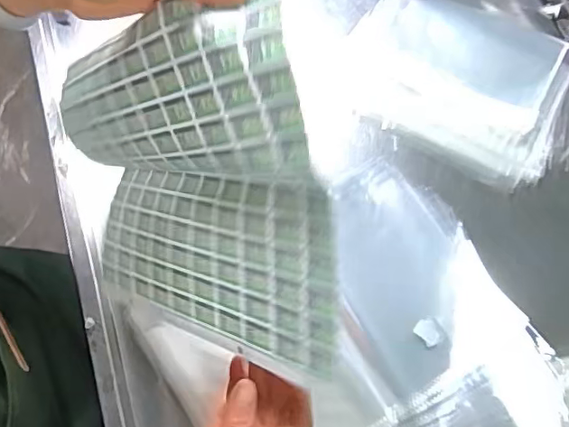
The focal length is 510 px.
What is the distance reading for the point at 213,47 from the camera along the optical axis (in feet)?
0.955

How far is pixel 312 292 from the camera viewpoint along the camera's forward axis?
326mm

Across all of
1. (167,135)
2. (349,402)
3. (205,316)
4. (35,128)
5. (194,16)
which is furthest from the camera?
(35,128)

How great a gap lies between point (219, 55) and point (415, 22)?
0.495 m

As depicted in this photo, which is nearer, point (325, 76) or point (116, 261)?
point (116, 261)

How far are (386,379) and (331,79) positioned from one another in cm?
38.2

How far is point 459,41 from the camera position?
695 millimetres

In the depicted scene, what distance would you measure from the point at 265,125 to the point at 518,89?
1.689 ft

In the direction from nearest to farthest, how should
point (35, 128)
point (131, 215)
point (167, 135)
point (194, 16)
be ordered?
point (194, 16) → point (167, 135) → point (131, 215) → point (35, 128)

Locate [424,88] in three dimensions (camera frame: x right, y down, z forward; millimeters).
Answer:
(187, -168, 689)

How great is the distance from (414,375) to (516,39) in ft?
1.510

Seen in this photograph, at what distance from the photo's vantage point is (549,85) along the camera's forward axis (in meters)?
0.689

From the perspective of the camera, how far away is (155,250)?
43.4cm

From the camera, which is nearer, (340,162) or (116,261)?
(116,261)

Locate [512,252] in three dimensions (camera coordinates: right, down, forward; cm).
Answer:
(27.2, 4.5, 64.1)

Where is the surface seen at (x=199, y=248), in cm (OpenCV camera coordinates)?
(-6.6, 2.7, 39.5)

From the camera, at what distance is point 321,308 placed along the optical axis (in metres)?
0.322

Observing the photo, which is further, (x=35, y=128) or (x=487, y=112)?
(x=35, y=128)

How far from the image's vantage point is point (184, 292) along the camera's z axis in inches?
16.40

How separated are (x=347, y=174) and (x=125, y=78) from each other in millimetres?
358

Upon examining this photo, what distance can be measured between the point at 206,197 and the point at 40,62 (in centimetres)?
41.2

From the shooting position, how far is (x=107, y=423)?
0.525 meters

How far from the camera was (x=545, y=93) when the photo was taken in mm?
689
